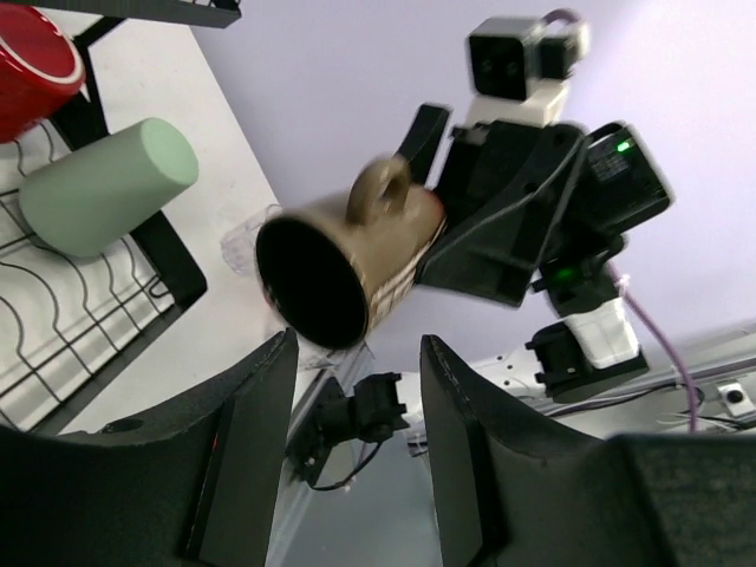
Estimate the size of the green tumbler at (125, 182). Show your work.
Actual size ≈ 14.7 cm
Edges: (33, 229), (191, 150)
Apparent size = √((191 − 33)² + (229 − 150)²) = 177 px
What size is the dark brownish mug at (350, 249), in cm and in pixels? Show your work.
Actual size ≈ 9.5 cm
Edges: (279, 310), (424, 187)
Apparent size = √((424 − 279)² + (310 − 187)²) = 190 px
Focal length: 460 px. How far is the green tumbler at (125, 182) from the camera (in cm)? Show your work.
Distance from the camera = focal length × actual size / apparent size = 460 × 14.7 / 177 = 38.2 cm
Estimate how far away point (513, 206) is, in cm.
23.2
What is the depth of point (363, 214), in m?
0.182
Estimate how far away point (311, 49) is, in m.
0.810
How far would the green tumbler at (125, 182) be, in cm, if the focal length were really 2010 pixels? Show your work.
Distance from the camera = focal length × actual size / apparent size = 2010 × 14.7 / 177 = 166.9 cm
